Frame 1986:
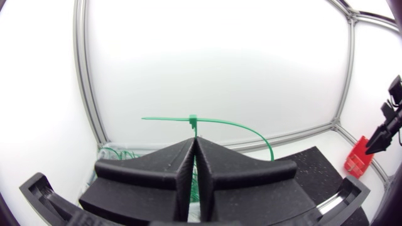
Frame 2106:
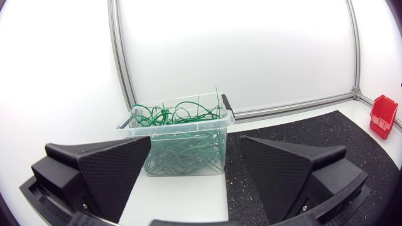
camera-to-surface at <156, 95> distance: 61.0 centimetres
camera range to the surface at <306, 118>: 48.0 centimetres
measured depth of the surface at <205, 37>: 51.2 centimetres
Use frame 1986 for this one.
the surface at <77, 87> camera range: 35.7 centimetres
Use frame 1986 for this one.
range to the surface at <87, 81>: 37.1 centimetres
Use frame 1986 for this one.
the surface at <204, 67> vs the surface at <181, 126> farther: The surface at <181, 126>
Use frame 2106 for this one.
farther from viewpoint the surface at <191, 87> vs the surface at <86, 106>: The surface at <191, 87>
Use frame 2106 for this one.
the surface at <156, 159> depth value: 32.7 centimetres
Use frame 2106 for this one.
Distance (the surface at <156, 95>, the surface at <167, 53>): 18.9 centimetres
